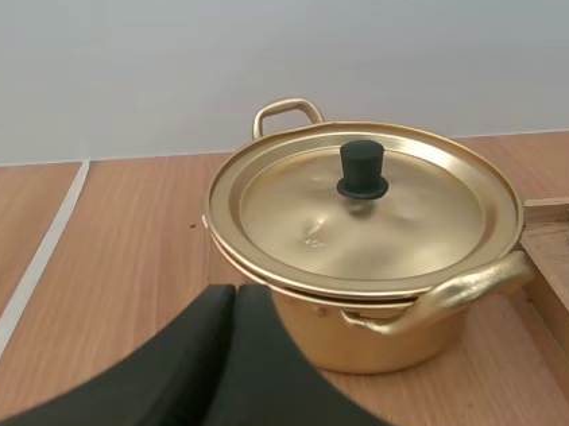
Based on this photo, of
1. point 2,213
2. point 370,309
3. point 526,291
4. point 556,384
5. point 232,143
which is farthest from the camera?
point 232,143

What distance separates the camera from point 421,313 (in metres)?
0.214

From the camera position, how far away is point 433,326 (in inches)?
10.11

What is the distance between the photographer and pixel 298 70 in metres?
0.454

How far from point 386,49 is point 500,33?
102mm

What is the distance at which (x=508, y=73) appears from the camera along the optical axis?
468 mm

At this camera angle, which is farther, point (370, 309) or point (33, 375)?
point (33, 375)

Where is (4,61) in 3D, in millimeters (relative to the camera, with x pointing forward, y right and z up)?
(433, -235, 128)

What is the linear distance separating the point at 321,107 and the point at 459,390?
0.282 meters

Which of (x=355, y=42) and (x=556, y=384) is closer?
(x=556, y=384)

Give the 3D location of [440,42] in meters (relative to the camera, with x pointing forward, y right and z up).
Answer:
(0.448, 0.136, 0.149)

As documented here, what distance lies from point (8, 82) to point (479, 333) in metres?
0.416

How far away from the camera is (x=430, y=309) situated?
0.210 m

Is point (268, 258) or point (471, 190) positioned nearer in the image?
point (268, 258)

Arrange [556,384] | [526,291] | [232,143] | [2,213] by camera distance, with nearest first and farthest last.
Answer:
[556,384]
[526,291]
[2,213]
[232,143]

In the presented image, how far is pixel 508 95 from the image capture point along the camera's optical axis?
480 mm

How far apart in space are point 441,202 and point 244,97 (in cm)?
24.2

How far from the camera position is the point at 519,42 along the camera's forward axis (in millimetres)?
452

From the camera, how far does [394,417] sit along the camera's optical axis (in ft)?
0.852

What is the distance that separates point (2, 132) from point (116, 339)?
0.268 metres

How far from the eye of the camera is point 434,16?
0.435 m

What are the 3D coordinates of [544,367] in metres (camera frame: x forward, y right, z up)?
(0.279, 0.136, -0.081)

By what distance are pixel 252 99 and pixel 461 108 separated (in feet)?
0.642
